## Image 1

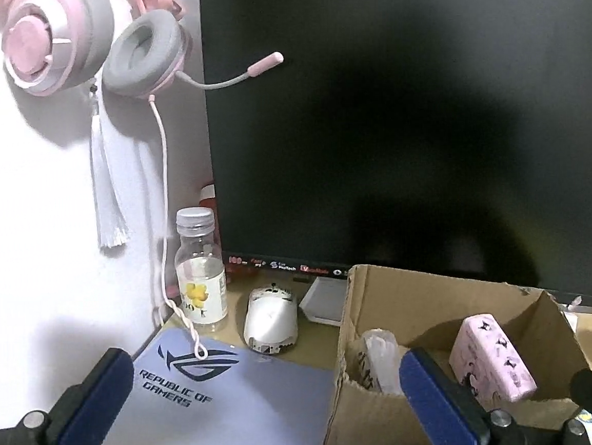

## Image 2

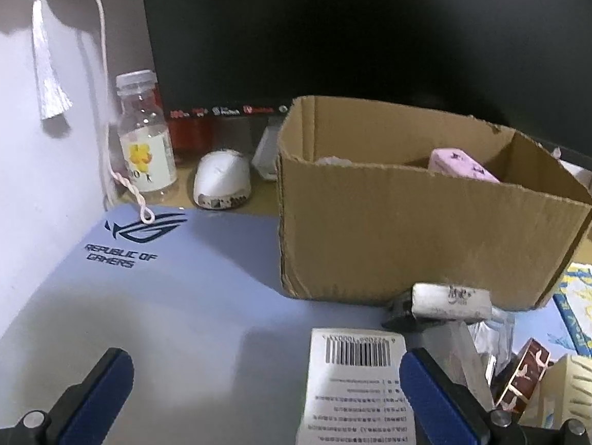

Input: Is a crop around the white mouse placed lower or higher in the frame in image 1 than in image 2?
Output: Lower.
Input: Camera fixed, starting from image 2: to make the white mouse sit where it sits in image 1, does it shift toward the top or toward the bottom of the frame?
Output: Toward the bottom.
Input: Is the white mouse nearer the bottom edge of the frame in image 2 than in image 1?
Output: No.
